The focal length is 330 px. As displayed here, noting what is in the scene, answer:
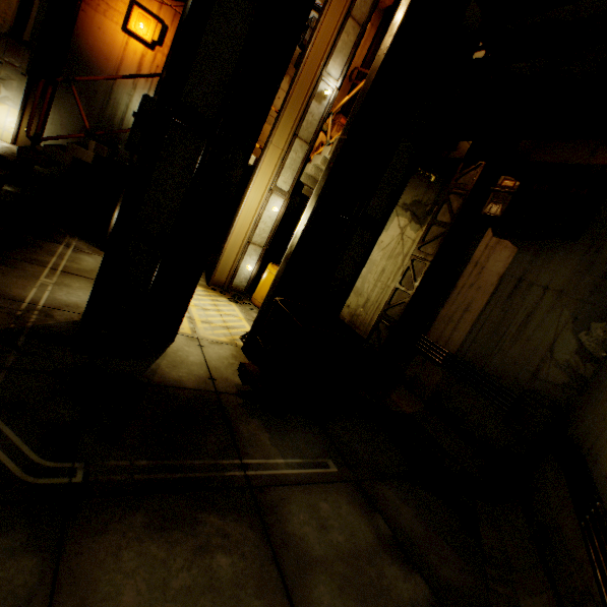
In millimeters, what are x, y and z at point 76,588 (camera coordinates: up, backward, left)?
(-1685, -1982, 1346)

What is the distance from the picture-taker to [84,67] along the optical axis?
26.1 feet

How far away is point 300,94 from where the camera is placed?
7873mm

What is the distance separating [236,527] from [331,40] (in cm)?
947

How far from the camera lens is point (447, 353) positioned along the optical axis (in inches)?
244

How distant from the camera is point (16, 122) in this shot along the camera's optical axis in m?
7.70

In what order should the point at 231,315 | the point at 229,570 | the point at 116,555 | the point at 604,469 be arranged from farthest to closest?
the point at 231,315 > the point at 604,469 > the point at 229,570 > the point at 116,555

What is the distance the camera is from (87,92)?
8.16m

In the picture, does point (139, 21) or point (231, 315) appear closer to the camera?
point (231, 315)

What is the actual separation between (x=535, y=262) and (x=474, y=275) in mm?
1024

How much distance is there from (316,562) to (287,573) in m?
0.32

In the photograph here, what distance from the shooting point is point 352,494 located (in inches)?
149

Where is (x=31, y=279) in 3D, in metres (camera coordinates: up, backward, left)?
(0.38, -4.96, 4.13)

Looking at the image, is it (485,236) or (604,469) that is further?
(485,236)

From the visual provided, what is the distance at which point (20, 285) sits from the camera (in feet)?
15.4

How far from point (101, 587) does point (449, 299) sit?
644 centimetres

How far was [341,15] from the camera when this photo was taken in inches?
294

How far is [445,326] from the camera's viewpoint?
6.48 m

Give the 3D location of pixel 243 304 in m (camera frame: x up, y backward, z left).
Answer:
(0.00, -8.59, 1.58)

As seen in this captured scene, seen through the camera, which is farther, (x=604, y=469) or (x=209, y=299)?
(x=209, y=299)

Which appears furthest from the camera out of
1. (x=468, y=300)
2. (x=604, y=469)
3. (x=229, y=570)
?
(x=468, y=300)

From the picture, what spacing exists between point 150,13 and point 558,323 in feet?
37.1

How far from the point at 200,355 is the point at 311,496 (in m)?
2.68
